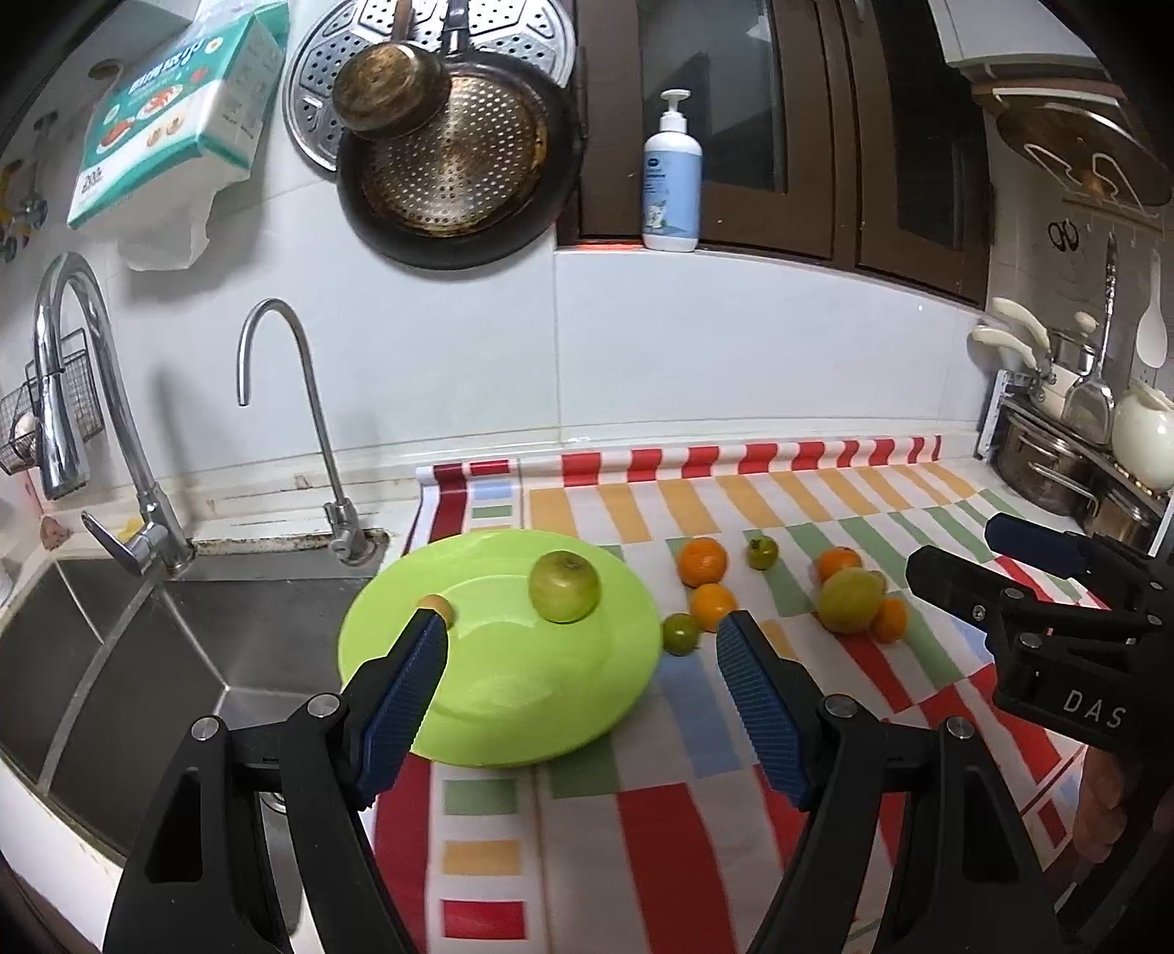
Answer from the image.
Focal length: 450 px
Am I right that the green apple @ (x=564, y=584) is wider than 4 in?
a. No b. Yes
a. No
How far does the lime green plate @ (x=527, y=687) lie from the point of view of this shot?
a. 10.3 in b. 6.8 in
a. 10.3 in
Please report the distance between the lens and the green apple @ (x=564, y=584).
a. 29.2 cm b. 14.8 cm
a. 29.2 cm
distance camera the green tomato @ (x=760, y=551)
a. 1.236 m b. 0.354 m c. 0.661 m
b. 0.354 m
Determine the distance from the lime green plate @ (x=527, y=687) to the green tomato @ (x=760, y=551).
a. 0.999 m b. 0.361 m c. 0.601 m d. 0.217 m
d. 0.217 m
